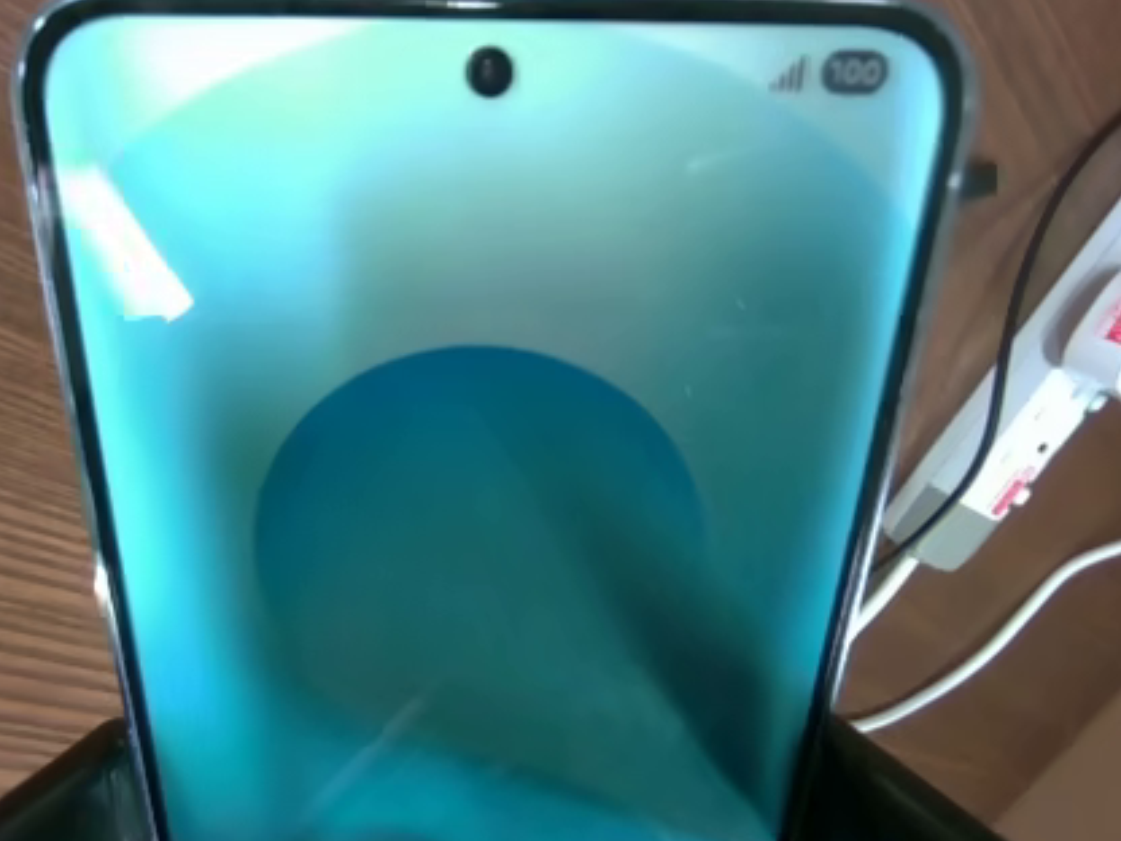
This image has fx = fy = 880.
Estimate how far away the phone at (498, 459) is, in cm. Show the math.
Actual size: about 7.1 cm
Edge pixels: (84, 459), (887, 459)
Apparent size = 887 - 84 = 803 px
Distance = focal length * actual size / apparent size = 880 * 7.1 / 803 = 7.8 cm
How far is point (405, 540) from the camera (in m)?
0.080
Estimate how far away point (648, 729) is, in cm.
8.7
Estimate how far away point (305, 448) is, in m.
0.077
